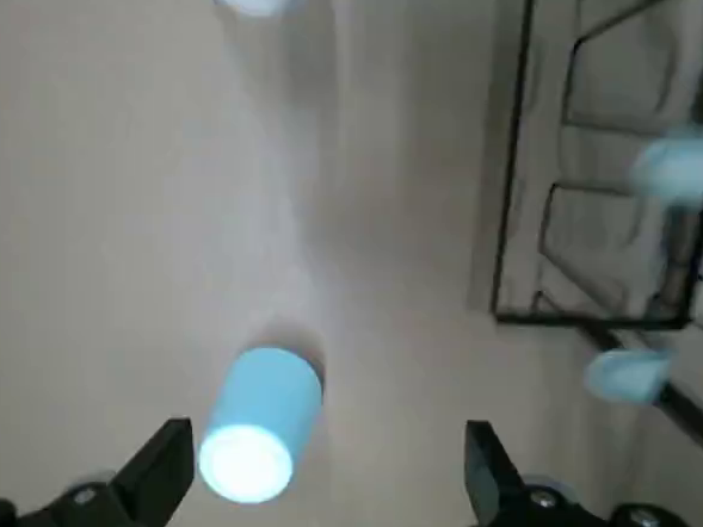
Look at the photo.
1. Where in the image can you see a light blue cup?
<259, 423>
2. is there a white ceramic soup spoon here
no
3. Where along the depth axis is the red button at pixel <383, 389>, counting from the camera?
I can't answer that: there isn't a red button in the photo.
